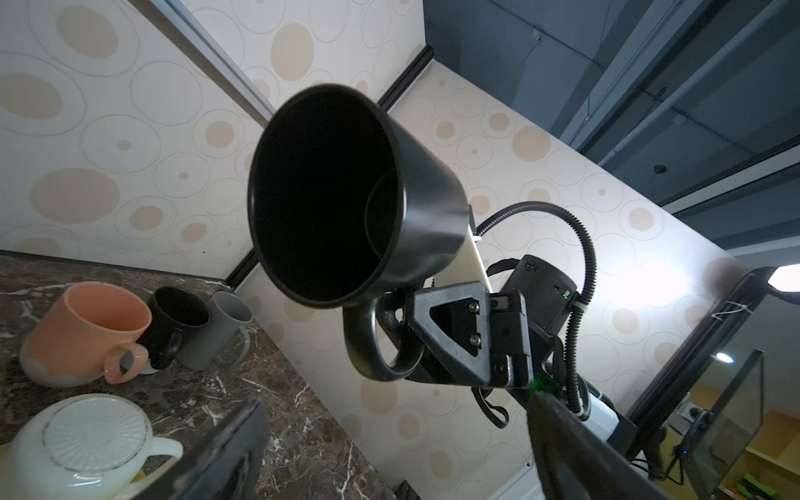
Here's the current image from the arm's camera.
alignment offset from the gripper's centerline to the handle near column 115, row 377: left by 0.345 metres and down by 0.198 metres
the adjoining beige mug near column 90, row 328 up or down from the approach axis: down
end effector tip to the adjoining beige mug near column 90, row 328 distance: 0.423 metres
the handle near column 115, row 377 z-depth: 0.345 metres
